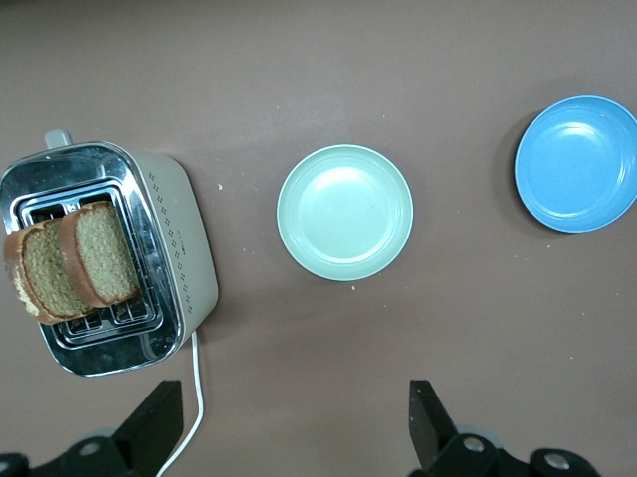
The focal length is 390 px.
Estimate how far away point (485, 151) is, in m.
0.58
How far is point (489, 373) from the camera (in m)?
0.62
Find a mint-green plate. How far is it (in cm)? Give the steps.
Location: (344, 211)
Opposite edges: (296, 261), (393, 164)
Apparent span = √((393 − 296)² + (261 − 164)²) = 137 px
Physical span ≈ 20.0 cm
Distance = focal length × physical span / apparent span = 390 × 20.0 / 137 = 56.9 cm
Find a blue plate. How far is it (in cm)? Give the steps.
Location: (583, 164)
Opposite edges: (575, 96), (575, 233)
Apparent span = 233 − 96 = 137 px
Physical span ≈ 19.8 cm
Distance = focal length × physical span / apparent span = 390 × 19.8 / 137 = 56.4 cm
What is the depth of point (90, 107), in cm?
55.8
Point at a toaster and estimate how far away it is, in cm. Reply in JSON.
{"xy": [184, 249], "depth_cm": 46.9}
